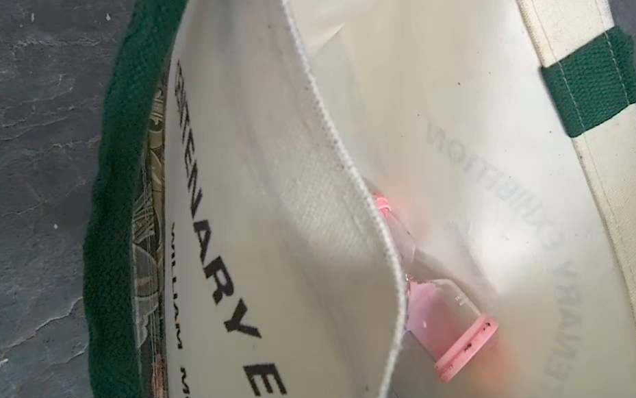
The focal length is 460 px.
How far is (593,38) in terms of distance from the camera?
0.181 m

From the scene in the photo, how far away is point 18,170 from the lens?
0.874ft

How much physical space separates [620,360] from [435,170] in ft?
0.401

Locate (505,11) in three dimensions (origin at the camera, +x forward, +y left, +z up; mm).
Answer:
(183, -80, 74)

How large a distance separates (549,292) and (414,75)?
12.5 centimetres

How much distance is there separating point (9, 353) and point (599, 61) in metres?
0.309

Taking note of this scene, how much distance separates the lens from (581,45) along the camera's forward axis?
18.3 centimetres

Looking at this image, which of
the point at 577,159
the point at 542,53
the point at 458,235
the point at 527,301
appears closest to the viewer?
the point at 542,53

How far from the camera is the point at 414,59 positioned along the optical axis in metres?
0.225

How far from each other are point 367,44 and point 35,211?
198 millimetres

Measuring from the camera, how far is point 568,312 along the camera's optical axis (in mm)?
216

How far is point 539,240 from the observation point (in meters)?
0.228

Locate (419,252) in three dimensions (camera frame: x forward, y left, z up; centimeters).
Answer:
(27.7, -6.3, -3.0)

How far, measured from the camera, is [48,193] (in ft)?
0.885

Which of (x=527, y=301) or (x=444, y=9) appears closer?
(x=444, y=9)

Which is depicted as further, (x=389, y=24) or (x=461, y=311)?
(x=461, y=311)

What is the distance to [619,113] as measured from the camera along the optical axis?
19.5cm

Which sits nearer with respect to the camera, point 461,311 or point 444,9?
point 444,9

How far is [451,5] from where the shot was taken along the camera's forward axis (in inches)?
7.69

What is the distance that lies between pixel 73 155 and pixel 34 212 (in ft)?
0.114

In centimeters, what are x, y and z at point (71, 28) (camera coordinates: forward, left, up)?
(29.3, 14.8, 9.8)

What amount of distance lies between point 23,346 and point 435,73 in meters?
0.244

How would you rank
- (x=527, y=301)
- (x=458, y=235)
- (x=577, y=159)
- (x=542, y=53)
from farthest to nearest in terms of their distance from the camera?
(x=458, y=235) > (x=527, y=301) > (x=577, y=159) > (x=542, y=53)
